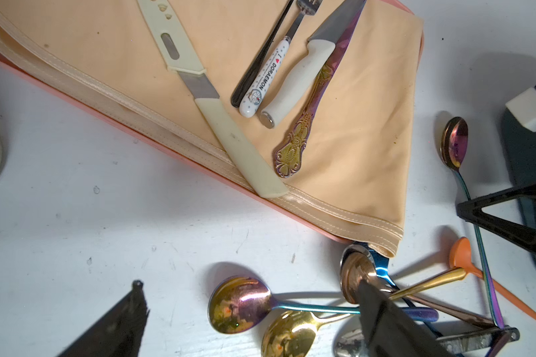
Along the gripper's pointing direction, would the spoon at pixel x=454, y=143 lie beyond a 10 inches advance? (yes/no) no
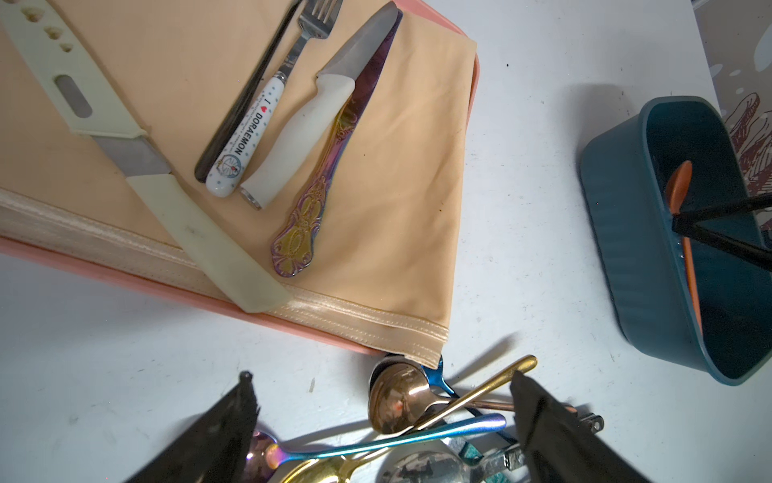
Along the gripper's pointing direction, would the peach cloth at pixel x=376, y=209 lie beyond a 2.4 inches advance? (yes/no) yes
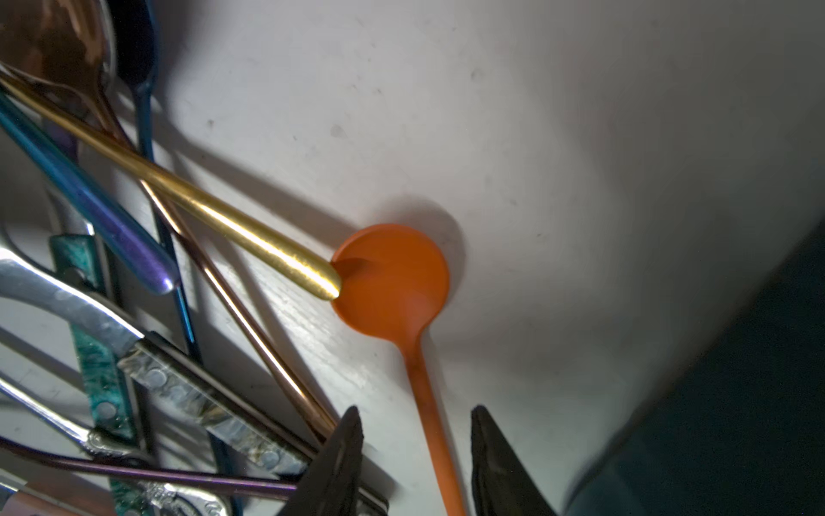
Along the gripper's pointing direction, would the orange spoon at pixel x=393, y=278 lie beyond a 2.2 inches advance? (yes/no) no
